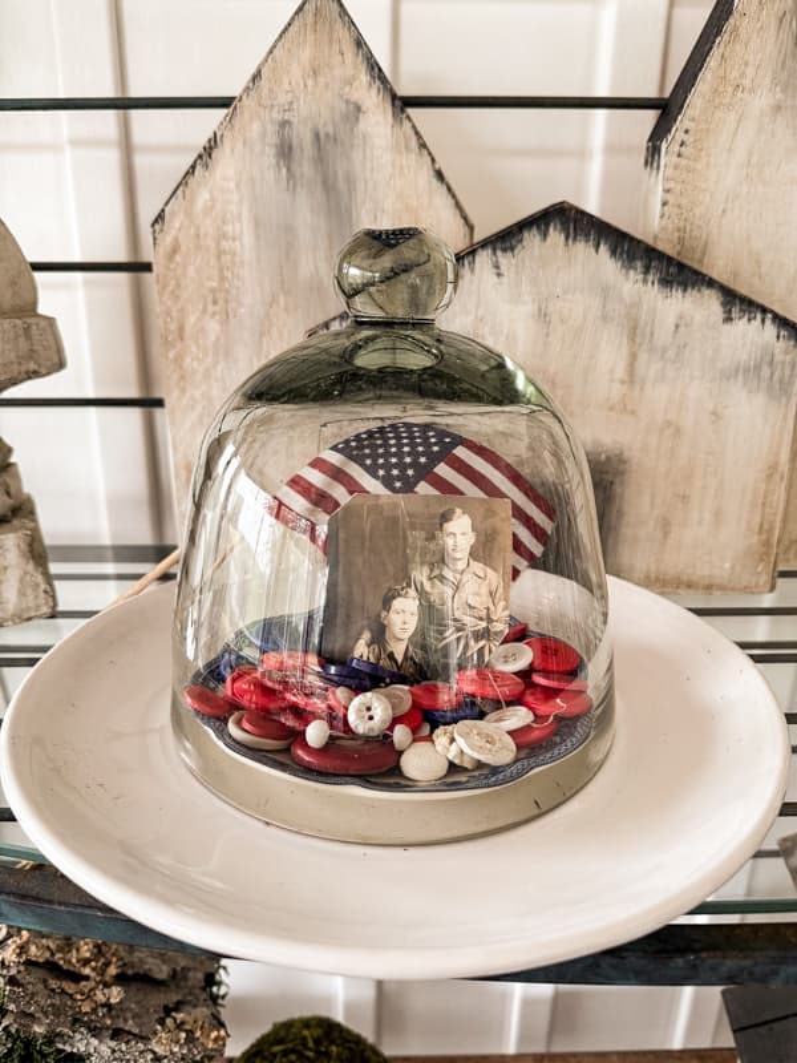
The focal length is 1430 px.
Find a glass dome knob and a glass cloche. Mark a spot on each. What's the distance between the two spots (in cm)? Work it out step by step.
Glass dome knob: at (396, 274), depth ≈ 47.4 cm
Glass cloche: at (389, 579), depth ≈ 48.0 cm
Difference in the image plane ≈ 10.1 cm
Depth difference = 48.0 − 47.4 = 0.6 cm
Straight-line distance = √(difference in the image plane² + depth difference²) = √(10.1² + 0.6²) = 10.1 cm
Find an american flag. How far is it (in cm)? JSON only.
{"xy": [411, 475], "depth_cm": 48.2}
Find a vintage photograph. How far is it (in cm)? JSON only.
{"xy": [417, 582], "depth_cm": 47.8}
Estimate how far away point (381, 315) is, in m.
0.487
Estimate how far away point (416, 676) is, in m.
0.472
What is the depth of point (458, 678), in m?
0.470
